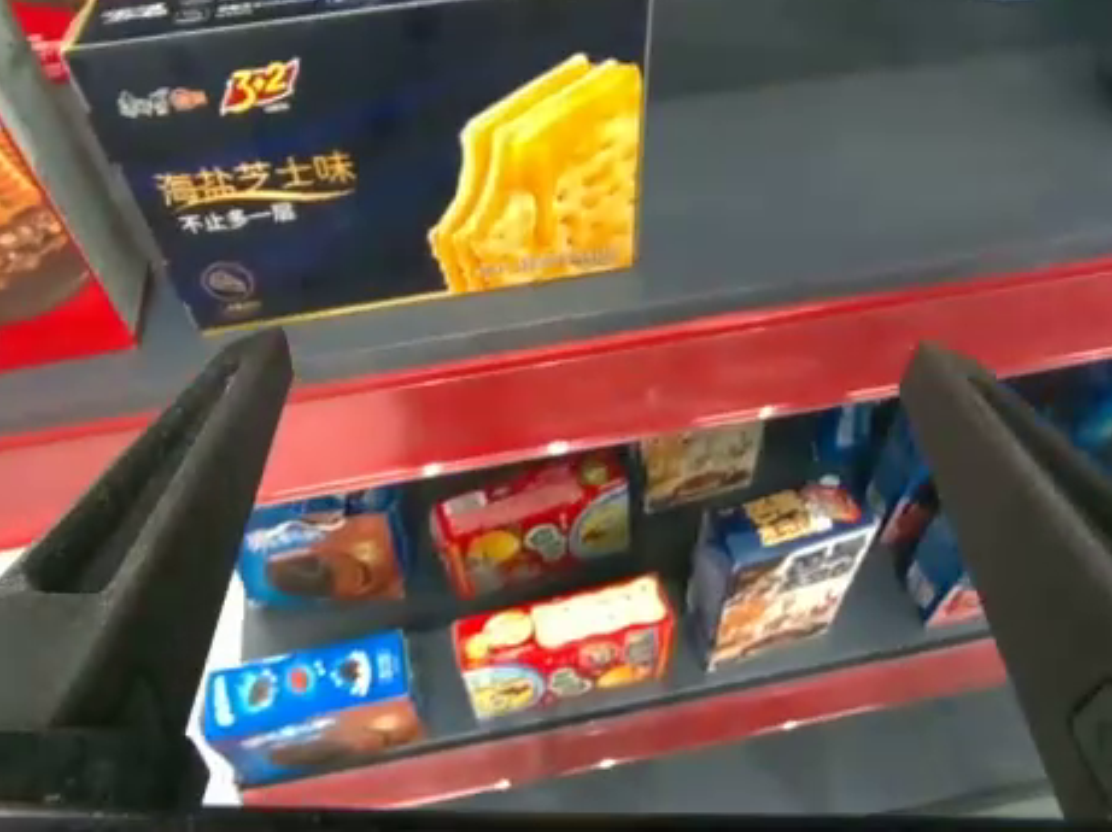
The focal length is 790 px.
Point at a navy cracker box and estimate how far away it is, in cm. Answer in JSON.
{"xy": [365, 121], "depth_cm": 22.6}
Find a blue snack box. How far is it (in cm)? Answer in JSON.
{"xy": [305, 710], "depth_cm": 49.7}
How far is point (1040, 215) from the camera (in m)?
0.296
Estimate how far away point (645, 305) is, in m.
0.271
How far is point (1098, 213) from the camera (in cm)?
29.4
